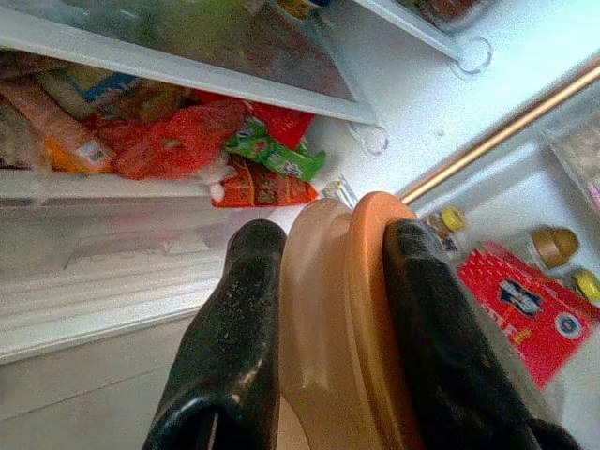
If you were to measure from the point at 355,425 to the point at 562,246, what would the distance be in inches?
18.38

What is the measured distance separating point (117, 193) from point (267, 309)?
53.2 centimetres

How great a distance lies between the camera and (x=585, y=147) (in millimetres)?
367

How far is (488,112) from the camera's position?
1.686 feet

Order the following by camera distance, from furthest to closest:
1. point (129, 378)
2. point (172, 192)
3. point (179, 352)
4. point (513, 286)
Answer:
point (129, 378)
point (172, 192)
point (513, 286)
point (179, 352)

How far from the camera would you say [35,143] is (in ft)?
1.448

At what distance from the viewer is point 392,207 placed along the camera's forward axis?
0.106 metres

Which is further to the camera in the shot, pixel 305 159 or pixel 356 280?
pixel 305 159

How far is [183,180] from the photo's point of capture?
58.0cm

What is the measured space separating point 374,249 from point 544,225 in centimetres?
47.2

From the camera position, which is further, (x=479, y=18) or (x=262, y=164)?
(x=262, y=164)

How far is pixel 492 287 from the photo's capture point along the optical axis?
43.7cm

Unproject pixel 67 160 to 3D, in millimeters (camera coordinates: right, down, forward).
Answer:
(-289, -76, 469)

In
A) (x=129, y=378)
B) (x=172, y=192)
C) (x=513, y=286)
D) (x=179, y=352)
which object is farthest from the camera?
(x=129, y=378)

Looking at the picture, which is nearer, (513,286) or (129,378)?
(513,286)

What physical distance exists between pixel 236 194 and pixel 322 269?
533 mm

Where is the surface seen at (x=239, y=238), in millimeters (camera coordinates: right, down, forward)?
(-15, 4, 93)

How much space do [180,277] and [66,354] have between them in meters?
0.246

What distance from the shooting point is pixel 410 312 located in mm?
66

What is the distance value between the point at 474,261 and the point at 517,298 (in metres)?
0.060

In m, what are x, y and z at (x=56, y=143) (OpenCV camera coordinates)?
(-0.293, -0.093, 0.452)

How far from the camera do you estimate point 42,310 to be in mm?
631

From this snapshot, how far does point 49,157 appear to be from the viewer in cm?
45.6
